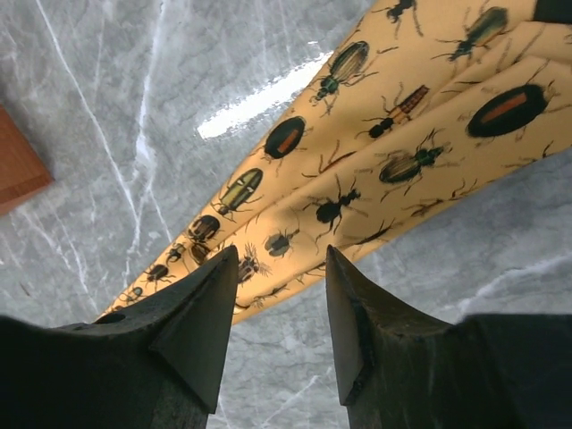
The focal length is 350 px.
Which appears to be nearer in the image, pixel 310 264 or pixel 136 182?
pixel 310 264

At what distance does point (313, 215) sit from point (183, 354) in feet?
0.290

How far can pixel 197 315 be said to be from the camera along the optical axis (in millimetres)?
89

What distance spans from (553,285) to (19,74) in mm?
286

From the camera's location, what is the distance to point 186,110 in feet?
0.544

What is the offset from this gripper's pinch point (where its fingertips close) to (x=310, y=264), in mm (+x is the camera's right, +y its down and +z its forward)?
(14, 6, 17)

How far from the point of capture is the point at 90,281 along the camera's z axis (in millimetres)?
269

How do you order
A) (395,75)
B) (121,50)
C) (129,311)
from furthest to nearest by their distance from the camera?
1. (121,50)
2. (395,75)
3. (129,311)

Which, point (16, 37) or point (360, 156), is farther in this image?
point (16, 37)

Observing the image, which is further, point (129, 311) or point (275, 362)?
point (275, 362)

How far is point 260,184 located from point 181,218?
0.065 meters

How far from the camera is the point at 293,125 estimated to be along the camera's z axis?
14.3 centimetres

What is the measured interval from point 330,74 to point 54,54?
0.150 metres

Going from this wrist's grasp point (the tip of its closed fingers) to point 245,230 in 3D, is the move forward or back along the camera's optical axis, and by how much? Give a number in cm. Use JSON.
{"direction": "forward", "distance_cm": 2.3}

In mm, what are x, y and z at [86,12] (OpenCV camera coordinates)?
(-96, -93, 162)

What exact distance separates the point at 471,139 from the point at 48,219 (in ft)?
0.896

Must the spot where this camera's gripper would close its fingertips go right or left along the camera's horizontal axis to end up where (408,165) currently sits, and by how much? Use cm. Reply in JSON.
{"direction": "right", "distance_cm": 4.9}

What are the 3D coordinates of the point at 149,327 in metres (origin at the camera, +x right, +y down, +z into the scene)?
(-0.027, 0.022, 0.067)

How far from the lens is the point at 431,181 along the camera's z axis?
0.131 meters

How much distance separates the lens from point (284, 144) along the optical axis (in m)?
0.148

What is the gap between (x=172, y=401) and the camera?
7.3 centimetres

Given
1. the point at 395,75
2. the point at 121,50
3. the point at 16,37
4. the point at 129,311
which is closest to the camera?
the point at 129,311

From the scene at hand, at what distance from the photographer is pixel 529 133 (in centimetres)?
11.2

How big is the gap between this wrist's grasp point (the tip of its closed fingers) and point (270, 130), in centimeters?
5.4

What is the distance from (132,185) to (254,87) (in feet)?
0.331

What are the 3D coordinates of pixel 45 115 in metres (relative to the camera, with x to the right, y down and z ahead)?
(-0.145, -0.057, 0.203)

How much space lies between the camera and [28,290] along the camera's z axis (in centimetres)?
31.6
